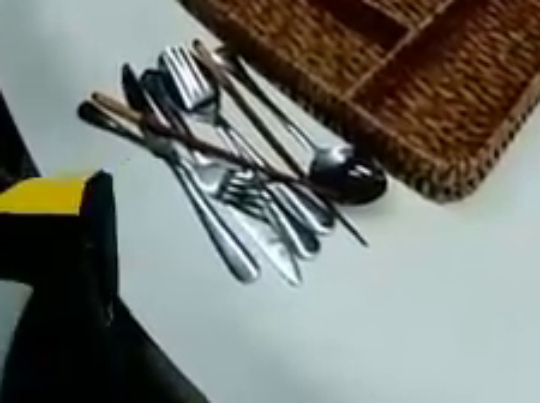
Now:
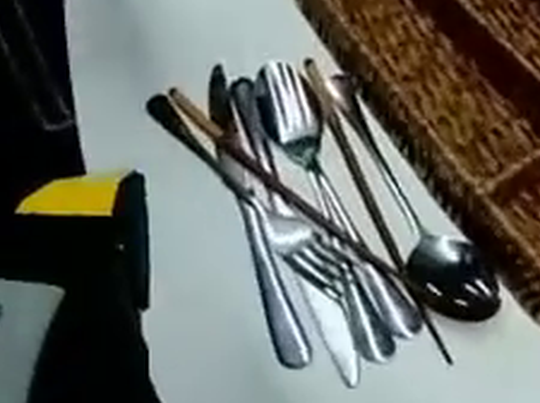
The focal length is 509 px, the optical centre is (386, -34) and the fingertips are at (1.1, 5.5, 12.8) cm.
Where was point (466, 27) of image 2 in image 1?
out of view
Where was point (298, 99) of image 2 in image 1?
[193, 72]
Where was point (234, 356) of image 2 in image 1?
[201, 286]
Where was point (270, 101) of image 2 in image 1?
[172, 80]
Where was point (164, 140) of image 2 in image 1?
[99, 136]
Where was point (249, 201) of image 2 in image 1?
[179, 163]
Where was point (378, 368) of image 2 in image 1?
[310, 264]
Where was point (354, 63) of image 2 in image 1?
[229, 32]
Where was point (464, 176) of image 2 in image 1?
[331, 92]
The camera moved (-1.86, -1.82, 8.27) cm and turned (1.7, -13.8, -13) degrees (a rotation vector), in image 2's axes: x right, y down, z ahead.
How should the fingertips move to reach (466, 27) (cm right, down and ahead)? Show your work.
Match in image 1: out of view, so can't triangulate
Estimated depth ≈ 36.5 cm
Right of the camera ≈ 5.9 cm
Down from the camera ≈ 4.5 cm
Offset = (right, down, depth) - fingertips = (5.9, 4.5, 36.5) - (1.1, 5.5, 12.8) = (4.8, -1.0, 23.7) cm
Is that point where the fingertips would close? no
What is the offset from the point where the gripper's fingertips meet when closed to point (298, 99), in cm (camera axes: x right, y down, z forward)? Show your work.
Match in image 1: (193, 72)
Lens distortion: significant, but it mostly cancels in the depth
Corrected for the turn = (193, 72) rotated by (-1.7, 13.8, 13) degrees = (303, 50)
Disparity in y = 50 - 99 = -49 px
Pixels from centre = 50 - (-34) = 84 px
Depth = (focal length · move down - pixels from centre · move ahead) / disparity = (509 · (-1.82) - 84 · 8.27) / (-49) = (-926.38 - 694.68) / (-49) = -1621.06 / (-49) = 33.1 cm
Right of the camera ≈ -5.9 cm
Down from the camera ≈ 9.0 cm
Offset = (right, down, depth) - fingertips = (-5.9, 9.0, 33.1) - (1.1, 5.5, 12.8) = (-7.0, 3.5, 20.3) cm
Is that point where the fingertips would close? no
